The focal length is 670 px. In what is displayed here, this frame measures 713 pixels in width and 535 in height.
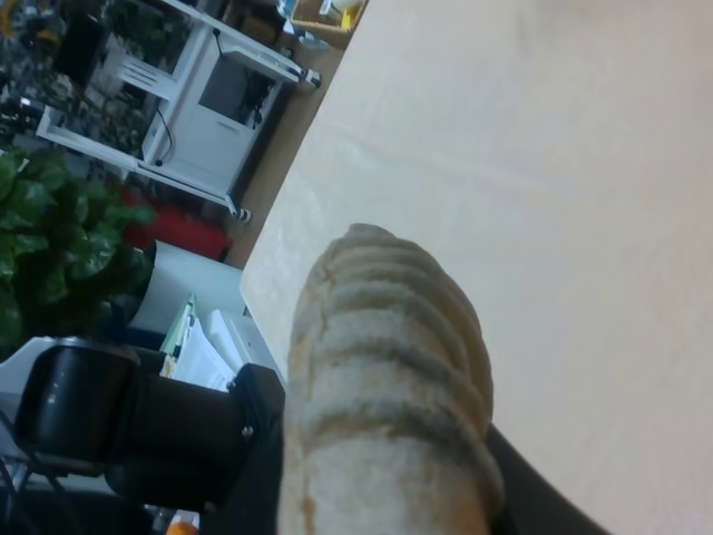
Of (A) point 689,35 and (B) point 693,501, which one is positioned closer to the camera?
(B) point 693,501

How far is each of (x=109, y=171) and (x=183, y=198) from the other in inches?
17.36

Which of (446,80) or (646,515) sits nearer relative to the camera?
(646,515)

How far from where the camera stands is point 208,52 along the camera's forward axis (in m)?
3.54

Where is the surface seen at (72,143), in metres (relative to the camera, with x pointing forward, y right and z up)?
(3.592, -1.489, 0.685)

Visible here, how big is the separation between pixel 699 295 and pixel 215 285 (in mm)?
2866

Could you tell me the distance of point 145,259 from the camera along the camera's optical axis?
3032 millimetres

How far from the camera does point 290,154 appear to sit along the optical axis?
3308 mm

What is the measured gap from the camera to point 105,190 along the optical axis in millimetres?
3197

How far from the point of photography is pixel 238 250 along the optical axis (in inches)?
134.89

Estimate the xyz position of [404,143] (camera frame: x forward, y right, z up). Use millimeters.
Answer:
(589, 45, 113)

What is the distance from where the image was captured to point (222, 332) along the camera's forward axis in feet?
5.40

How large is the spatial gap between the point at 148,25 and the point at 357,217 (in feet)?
11.84

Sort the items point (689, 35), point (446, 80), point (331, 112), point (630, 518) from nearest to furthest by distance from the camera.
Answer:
point (630, 518) → point (689, 35) → point (446, 80) → point (331, 112)

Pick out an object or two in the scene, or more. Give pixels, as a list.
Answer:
- loaf (384, 412)

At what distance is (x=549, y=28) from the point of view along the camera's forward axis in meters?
0.47

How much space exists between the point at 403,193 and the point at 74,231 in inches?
103.01

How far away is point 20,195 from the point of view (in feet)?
9.03
